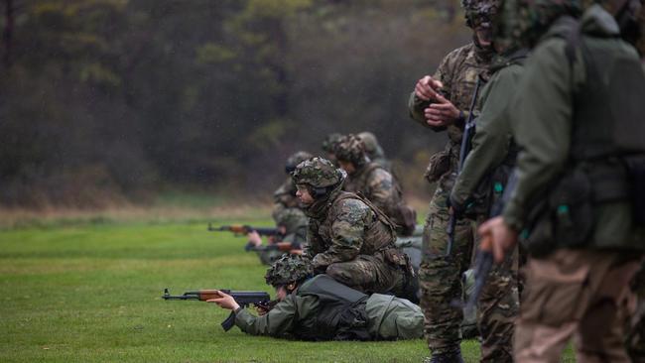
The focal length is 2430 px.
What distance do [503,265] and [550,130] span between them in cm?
361

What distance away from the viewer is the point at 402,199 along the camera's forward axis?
2919 cm

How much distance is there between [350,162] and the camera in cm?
2923

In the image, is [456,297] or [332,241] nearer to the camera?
[456,297]

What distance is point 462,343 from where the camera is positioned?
58.9 feet

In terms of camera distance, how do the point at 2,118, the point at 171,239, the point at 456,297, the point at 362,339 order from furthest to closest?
the point at 2,118
the point at 171,239
the point at 362,339
the point at 456,297

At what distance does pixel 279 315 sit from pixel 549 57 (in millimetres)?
9258

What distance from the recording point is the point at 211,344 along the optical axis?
60.5 feet

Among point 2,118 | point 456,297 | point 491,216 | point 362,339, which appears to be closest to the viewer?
point 491,216

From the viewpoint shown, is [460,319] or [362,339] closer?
[460,319]

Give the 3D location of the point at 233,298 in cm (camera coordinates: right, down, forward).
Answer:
(-71, 94, 1953)

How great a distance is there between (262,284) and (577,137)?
18.2 m

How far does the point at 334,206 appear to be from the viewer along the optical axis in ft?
65.5

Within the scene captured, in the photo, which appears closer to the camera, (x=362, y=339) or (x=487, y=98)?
(x=487, y=98)

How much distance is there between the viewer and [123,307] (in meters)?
24.0

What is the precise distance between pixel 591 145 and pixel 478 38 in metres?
4.43

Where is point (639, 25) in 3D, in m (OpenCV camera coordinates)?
(1.43, -0.70, 10.98)

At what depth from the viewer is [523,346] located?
392 inches

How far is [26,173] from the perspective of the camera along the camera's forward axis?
261 ft

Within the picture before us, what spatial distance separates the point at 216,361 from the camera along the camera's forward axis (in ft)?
54.2

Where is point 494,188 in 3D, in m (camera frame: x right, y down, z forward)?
(0.91, 0.04, 12.81)

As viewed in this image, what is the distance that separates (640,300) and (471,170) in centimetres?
163

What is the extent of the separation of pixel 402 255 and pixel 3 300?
272 inches
